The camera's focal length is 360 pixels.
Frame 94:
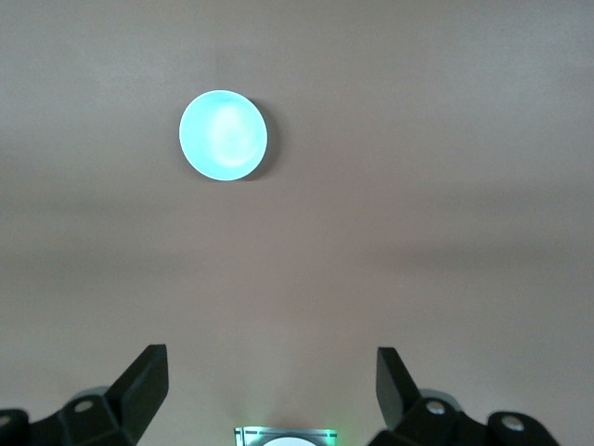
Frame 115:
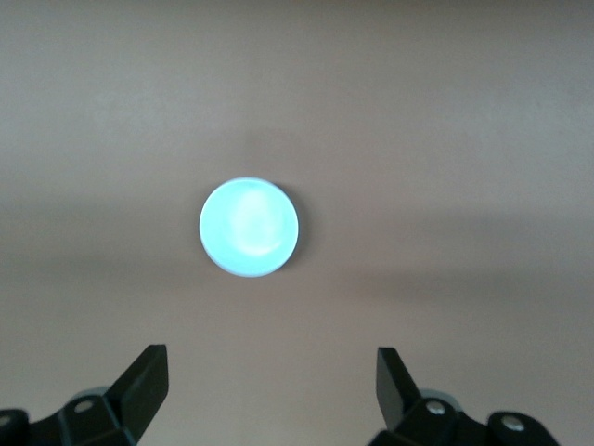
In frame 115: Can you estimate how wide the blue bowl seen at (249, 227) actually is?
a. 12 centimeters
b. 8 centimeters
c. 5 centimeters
a

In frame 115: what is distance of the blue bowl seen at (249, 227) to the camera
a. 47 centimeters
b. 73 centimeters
a

